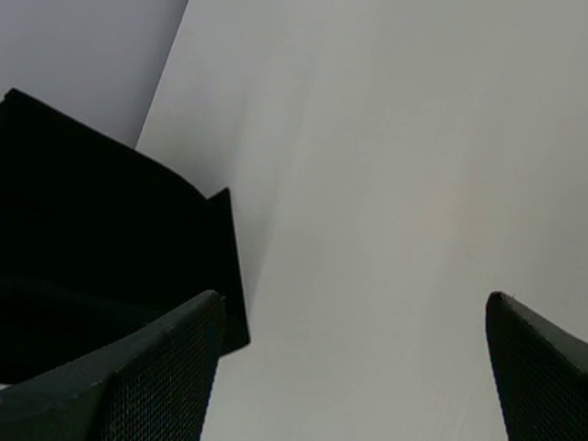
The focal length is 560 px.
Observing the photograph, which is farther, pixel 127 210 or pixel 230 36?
pixel 230 36

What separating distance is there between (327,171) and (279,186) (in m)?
0.073

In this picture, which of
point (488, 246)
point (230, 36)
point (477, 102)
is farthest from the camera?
point (230, 36)

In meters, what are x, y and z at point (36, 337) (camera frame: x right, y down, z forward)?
(-0.235, 0.108, 0.538)

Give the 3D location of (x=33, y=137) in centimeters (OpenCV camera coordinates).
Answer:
(-24.2, -7.7, 55.4)

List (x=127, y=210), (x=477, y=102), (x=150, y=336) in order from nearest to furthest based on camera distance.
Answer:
(x=150, y=336)
(x=477, y=102)
(x=127, y=210)

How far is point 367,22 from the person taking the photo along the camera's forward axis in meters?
0.670

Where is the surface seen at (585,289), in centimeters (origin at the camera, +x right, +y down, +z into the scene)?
(23.8, 5.6, 43.0)

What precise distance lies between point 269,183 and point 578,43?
379mm

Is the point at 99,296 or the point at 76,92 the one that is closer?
the point at 99,296

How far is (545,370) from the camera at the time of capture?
0.323 feet

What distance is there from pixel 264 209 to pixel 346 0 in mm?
281

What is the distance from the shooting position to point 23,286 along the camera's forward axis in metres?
0.507

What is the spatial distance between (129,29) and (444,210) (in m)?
0.616

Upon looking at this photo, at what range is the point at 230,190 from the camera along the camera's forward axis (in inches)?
29.27

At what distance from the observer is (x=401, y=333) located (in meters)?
0.528

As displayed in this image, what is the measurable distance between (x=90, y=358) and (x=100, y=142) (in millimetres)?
548

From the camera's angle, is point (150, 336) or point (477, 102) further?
point (477, 102)

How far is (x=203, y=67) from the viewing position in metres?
0.860

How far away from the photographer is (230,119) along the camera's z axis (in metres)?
0.784

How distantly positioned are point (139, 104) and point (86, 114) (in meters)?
0.091

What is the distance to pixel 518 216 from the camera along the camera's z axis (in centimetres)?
48.4

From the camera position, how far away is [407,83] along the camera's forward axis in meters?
0.606
